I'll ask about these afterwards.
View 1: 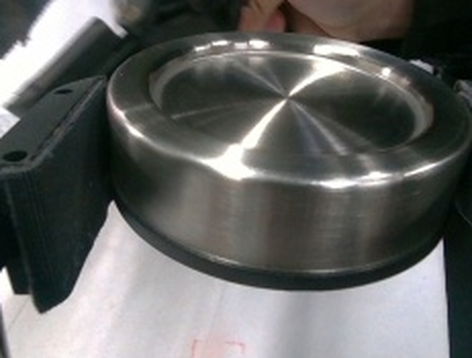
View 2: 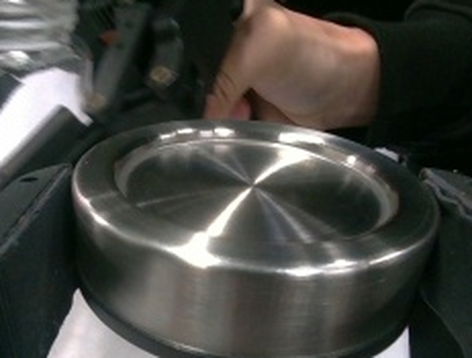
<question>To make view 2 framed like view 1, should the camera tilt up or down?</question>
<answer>down</answer>
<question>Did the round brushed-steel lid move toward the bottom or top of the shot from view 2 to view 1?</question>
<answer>top</answer>
